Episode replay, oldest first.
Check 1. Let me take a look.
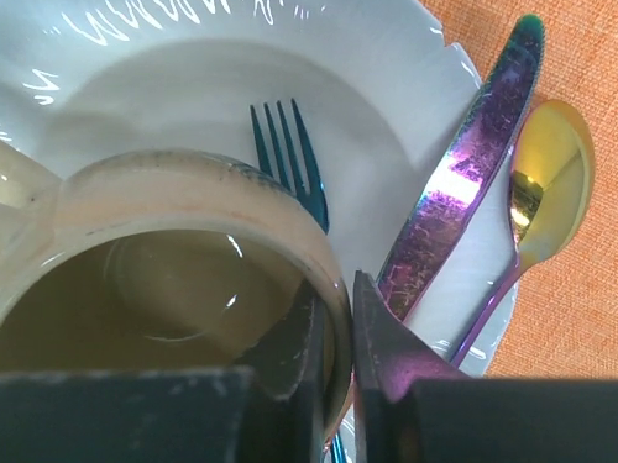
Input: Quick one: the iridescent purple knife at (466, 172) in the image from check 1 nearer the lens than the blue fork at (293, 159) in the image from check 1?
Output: Yes
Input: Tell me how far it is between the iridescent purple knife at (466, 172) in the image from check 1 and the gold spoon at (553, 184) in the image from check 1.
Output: 3.1 cm
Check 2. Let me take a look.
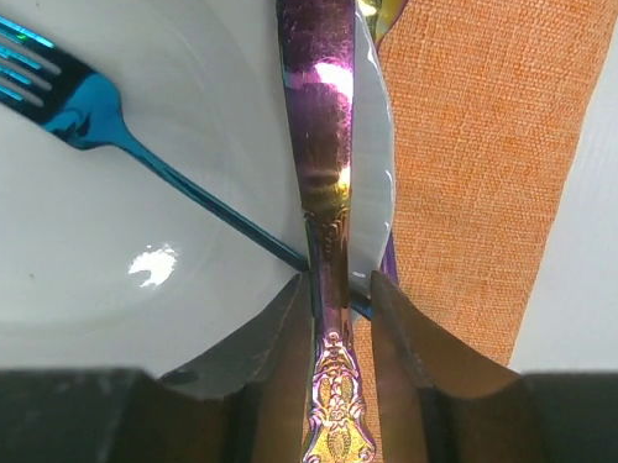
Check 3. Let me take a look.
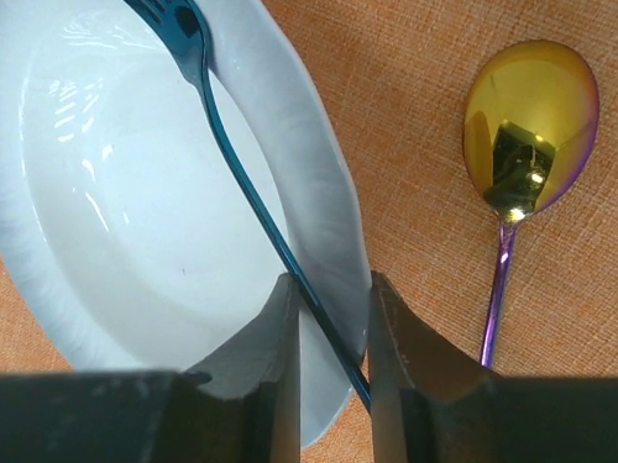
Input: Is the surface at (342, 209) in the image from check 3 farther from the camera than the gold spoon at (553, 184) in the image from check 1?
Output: No
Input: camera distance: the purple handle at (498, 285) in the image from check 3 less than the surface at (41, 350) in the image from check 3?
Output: Yes
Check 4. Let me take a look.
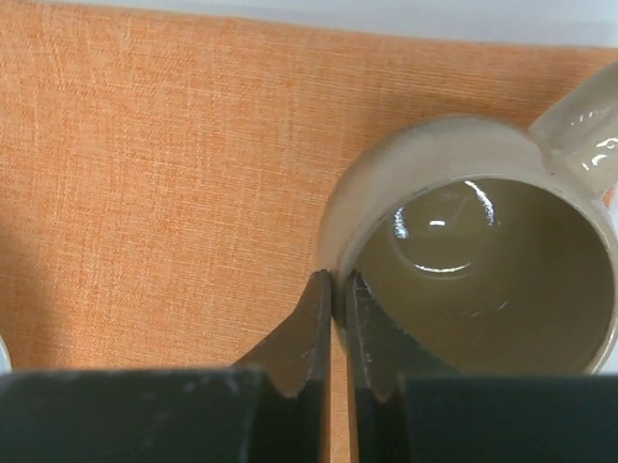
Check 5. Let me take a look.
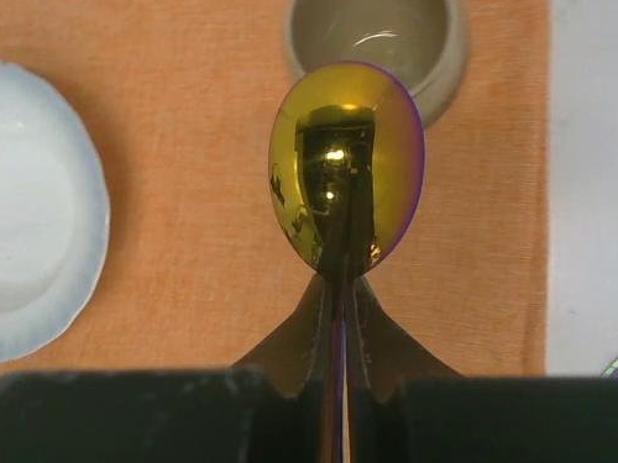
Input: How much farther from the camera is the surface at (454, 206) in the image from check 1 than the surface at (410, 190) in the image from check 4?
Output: 2.6 cm
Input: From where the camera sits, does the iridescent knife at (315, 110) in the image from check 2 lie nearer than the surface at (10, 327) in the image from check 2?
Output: Yes
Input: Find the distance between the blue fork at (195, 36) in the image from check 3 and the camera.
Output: 13.1 cm
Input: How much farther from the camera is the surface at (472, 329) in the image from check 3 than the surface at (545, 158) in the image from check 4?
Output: 3.8 cm
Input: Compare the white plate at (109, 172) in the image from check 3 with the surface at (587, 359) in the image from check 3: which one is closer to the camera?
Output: The surface at (587, 359) in the image from check 3
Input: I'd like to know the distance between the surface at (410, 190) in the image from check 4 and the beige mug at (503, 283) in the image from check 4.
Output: 8.0 cm
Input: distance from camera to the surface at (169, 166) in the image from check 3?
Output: 20.1 cm
